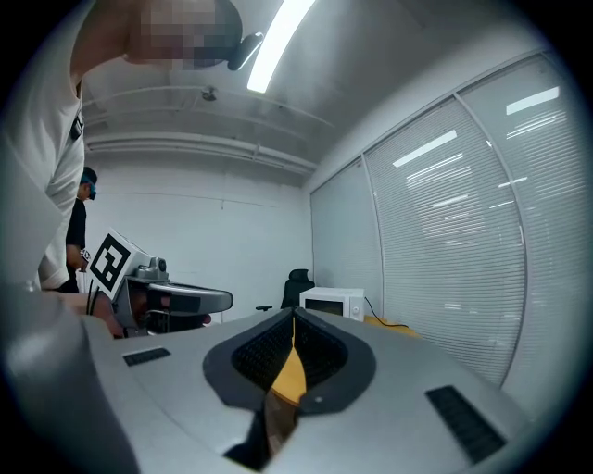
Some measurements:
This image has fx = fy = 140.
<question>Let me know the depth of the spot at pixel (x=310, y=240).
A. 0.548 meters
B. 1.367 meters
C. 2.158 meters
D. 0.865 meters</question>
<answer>C</answer>
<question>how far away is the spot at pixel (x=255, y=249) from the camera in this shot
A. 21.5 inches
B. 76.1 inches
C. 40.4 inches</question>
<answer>B</answer>
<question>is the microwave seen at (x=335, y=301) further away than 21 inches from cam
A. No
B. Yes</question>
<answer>B</answer>
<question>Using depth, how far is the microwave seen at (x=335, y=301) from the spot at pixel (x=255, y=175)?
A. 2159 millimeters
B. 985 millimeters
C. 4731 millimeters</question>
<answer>A</answer>
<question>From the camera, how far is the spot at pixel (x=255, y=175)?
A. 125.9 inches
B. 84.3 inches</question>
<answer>B</answer>
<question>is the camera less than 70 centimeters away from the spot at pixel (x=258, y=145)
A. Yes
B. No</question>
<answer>B</answer>
